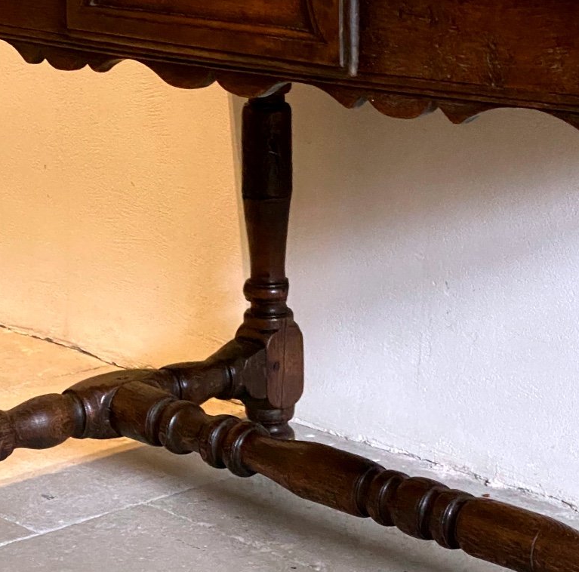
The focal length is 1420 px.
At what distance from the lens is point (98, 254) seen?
11.1 ft

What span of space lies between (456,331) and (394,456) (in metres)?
0.31

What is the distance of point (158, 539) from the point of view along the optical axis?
2.40 metres

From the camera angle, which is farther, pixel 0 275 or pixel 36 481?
pixel 0 275

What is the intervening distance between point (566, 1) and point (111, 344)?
218 cm

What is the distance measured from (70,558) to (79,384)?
318mm

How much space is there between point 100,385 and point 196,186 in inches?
30.2

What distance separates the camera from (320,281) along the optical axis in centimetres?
285

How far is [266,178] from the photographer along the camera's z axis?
2592 mm

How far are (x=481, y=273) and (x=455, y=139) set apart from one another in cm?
25

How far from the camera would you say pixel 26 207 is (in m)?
3.58

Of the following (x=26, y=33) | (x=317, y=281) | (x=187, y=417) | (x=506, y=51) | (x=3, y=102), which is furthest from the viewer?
(x=3, y=102)

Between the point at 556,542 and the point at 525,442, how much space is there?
2.22 feet

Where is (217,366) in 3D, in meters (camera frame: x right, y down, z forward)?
(-0.13, 0.15, 2.64)

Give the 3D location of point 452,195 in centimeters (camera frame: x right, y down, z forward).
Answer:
(29, -16, 256)

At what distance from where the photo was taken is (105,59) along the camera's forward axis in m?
1.89

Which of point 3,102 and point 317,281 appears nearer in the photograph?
point 317,281

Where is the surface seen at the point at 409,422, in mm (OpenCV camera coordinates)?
(232, 263, 2738)

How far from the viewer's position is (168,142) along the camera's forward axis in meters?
3.15

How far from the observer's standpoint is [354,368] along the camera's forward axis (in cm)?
282

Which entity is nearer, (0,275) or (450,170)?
(450,170)

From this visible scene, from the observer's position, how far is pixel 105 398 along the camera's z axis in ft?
7.99

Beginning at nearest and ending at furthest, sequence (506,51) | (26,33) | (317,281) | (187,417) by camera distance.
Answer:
(506,51), (26,33), (187,417), (317,281)
